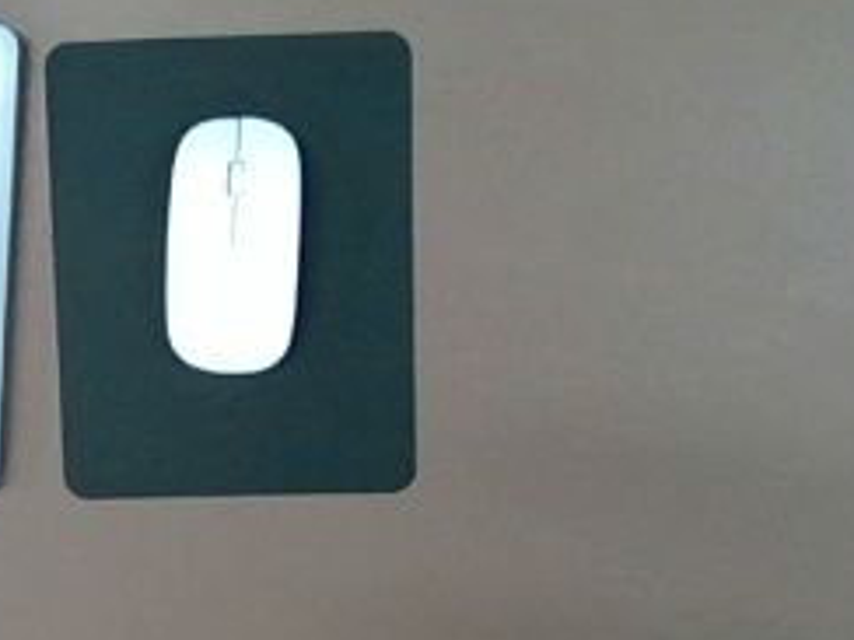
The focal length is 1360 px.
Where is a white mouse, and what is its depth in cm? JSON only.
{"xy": [239, 183], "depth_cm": 60.0}
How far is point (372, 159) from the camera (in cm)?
61.3
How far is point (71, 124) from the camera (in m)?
0.614
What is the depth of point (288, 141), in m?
0.600
